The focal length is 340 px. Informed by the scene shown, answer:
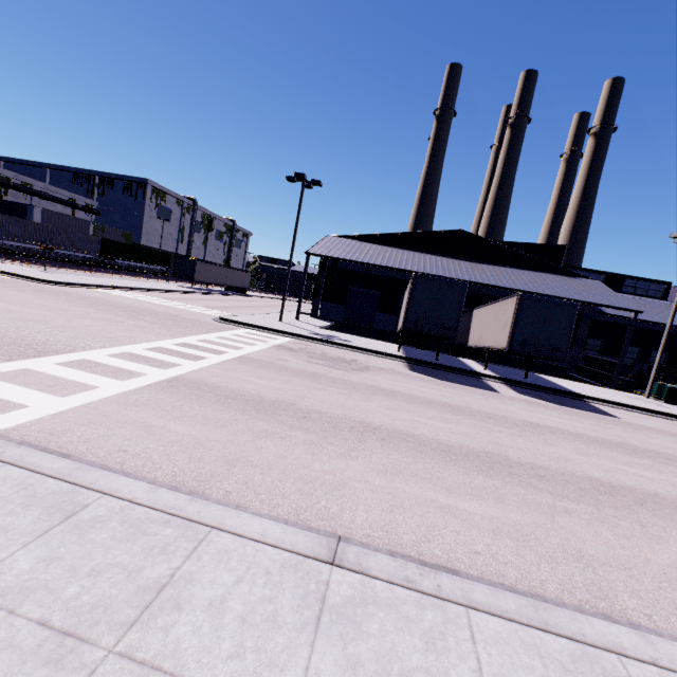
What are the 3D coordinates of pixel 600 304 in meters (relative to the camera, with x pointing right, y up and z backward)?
(18.20, 2.39, -23.53)

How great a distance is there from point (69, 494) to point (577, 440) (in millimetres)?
11723

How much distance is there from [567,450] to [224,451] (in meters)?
8.59

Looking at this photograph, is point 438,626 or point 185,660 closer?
point 185,660

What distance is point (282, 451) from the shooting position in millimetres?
5852

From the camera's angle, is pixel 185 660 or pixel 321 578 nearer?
pixel 185 660

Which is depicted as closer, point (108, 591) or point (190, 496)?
point (108, 591)

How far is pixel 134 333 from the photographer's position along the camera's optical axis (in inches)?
497

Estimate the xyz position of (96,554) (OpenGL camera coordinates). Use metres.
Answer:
(-2.05, -1.83, -2.87)

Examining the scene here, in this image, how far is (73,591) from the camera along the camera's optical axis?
2527 mm

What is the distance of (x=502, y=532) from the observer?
4738mm

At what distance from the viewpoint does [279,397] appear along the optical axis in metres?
8.63

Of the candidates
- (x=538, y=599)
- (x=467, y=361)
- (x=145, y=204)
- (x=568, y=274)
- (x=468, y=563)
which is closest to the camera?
(x=538, y=599)

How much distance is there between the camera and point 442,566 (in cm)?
378

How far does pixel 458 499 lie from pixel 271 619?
3700 millimetres

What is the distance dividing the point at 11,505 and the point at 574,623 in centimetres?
537

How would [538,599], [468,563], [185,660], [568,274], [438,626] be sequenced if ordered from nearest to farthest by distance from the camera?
[185,660]
[438,626]
[538,599]
[468,563]
[568,274]

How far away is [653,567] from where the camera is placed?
15.1ft

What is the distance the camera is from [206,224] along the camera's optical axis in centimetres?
7638

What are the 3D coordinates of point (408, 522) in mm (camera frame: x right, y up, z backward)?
(949, -2476, -4566)

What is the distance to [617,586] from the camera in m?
4.10

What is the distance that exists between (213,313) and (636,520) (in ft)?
74.9

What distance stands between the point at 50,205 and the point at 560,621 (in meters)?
71.5
